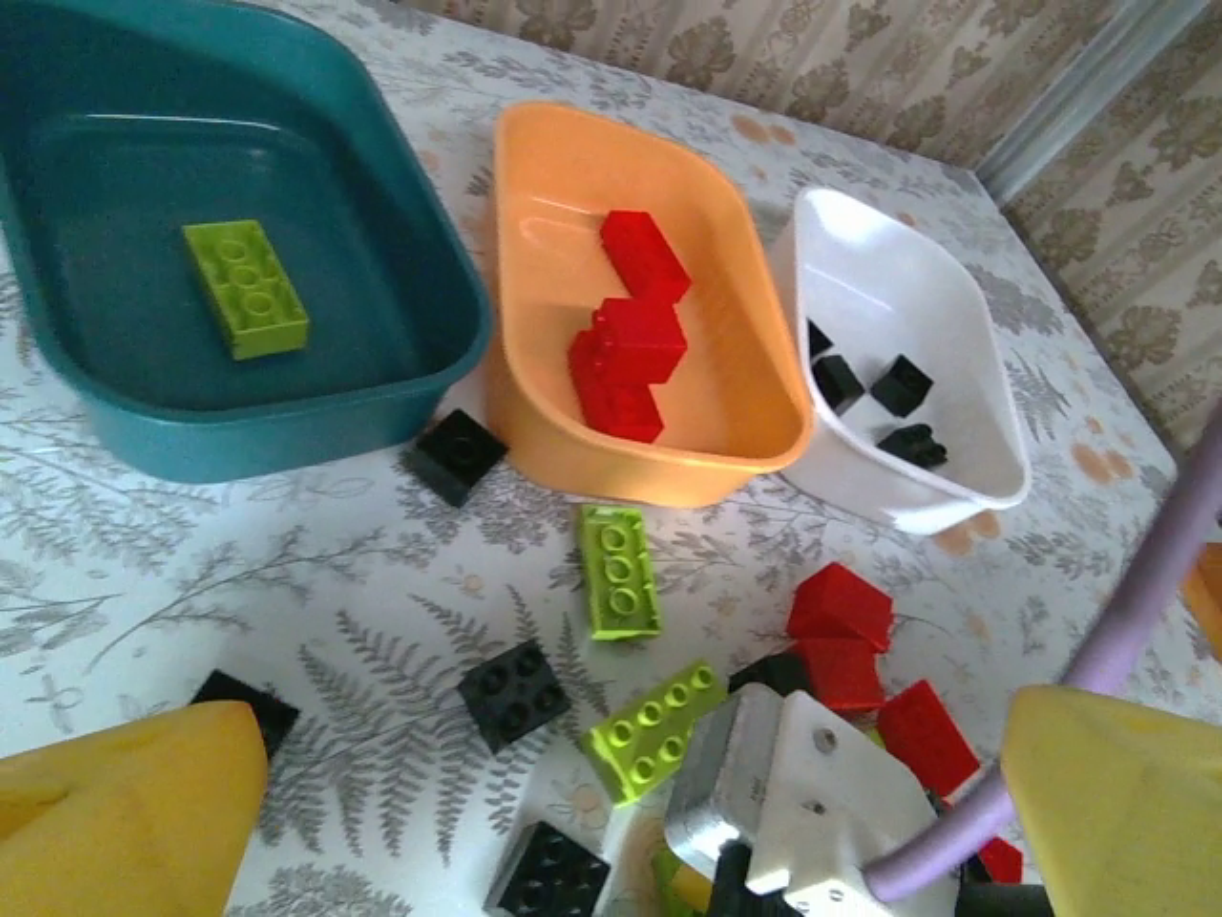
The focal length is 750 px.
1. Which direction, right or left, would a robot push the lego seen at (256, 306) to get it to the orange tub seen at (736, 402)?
Right
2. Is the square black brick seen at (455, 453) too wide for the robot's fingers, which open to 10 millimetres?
Yep
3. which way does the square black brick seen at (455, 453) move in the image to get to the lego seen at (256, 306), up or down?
Up
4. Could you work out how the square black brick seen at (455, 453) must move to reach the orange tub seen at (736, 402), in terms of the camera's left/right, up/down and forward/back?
Right by 140 millimetres, up by 30 millimetres and forward by 98 millimetres
